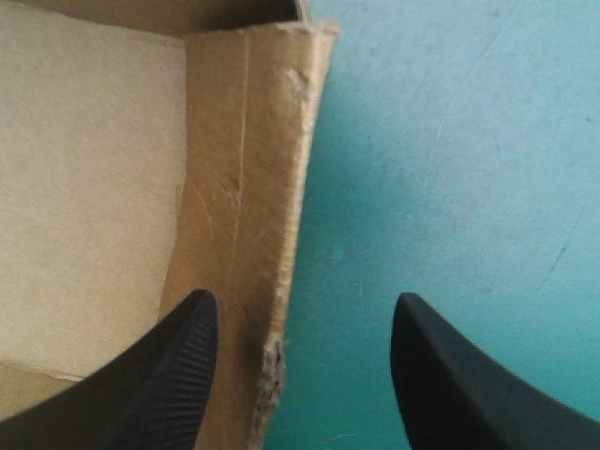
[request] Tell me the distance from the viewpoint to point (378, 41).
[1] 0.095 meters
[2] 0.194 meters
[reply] [2] 0.194 meters
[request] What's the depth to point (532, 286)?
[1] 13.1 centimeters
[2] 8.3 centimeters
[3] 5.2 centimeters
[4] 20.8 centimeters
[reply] [4] 20.8 centimeters
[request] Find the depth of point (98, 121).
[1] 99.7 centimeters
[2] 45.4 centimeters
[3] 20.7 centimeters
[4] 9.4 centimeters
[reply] [3] 20.7 centimeters
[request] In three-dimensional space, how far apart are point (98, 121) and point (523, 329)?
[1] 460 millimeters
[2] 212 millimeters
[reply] [2] 212 millimeters
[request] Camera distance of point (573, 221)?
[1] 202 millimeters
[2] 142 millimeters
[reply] [1] 202 millimeters
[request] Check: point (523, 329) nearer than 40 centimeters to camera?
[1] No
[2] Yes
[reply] [2] Yes
